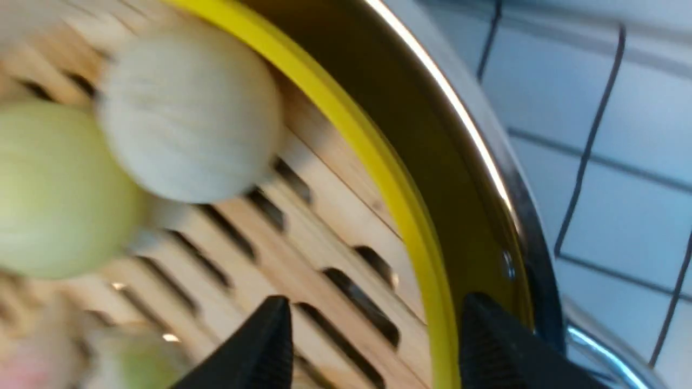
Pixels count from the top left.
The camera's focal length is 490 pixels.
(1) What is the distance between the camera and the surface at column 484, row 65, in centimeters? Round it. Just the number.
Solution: 18
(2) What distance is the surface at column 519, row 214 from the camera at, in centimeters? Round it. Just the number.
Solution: 12
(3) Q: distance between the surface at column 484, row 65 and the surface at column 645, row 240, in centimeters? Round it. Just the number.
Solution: 9
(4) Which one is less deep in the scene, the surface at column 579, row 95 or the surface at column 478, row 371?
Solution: surface at column 478, row 371
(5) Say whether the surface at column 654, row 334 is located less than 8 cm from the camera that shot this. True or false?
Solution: False
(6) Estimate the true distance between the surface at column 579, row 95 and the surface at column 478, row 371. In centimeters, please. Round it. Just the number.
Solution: 12
